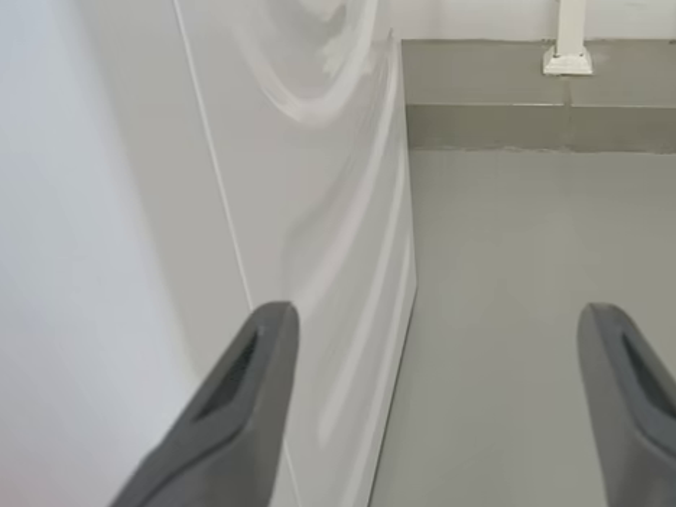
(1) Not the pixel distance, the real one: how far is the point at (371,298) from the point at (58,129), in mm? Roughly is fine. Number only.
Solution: 373
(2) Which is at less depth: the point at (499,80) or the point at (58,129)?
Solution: point at (58,129)
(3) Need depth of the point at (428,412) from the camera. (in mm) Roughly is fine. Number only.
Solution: 653
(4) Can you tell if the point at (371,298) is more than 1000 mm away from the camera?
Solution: nope
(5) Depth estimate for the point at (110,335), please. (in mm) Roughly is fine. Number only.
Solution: 253
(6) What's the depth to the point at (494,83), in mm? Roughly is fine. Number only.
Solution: 1078
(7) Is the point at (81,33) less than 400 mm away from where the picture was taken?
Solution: yep
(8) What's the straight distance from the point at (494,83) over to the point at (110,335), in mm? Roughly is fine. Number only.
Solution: 931
